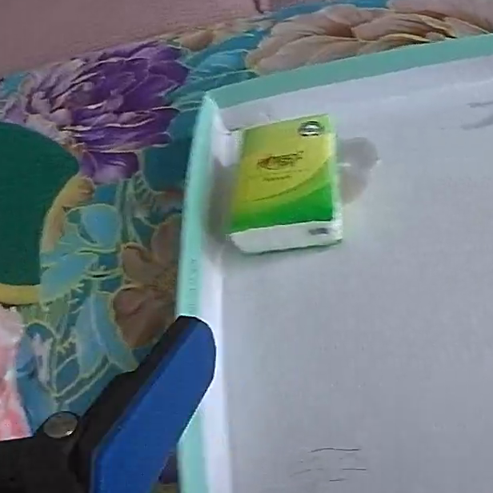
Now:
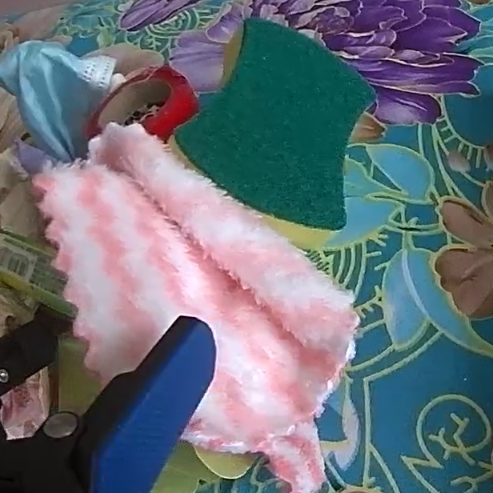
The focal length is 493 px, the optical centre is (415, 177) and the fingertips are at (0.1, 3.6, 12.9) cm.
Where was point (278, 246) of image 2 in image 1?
out of view
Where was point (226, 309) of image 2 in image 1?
out of view
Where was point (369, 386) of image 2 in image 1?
[66, 408]
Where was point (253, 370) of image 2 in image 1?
out of view
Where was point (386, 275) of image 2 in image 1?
[79, 317]
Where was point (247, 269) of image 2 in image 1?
out of view
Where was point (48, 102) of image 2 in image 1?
out of view
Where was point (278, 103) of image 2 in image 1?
out of view
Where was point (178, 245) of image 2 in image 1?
out of view
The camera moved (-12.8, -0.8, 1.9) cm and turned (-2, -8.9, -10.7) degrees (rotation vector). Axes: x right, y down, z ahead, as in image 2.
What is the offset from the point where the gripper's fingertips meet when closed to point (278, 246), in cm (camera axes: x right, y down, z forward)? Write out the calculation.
Match in image 1: out of view, so can't triangulate
Depth ≈ 15.2 cm
Right of the camera ≈ -4.4 cm
Down from the camera ≈ 2.2 cm
From the fingertips = (right, down, depth) - fingertips = (-4.4, 2.2, 15.2) - (0.1, 3.6, 12.9) = (-4.5, -1.4, 2.3) cm
Would the fingertips close on that exact spot? no
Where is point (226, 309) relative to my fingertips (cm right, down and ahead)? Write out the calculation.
Match in image 1: out of view, so can't triangulate
Depth ≈ 14.0 cm
Right of the camera ≈ -5.8 cm
Down from the camera ≈ 4.1 cm
From the fingertips = (right, down, depth) - fingertips = (-5.8, 4.1, 14.0) - (0.1, 3.6, 12.9) = (-5.9, 0.5, 1.1) cm
Would the fingertips close on that exact spot? no
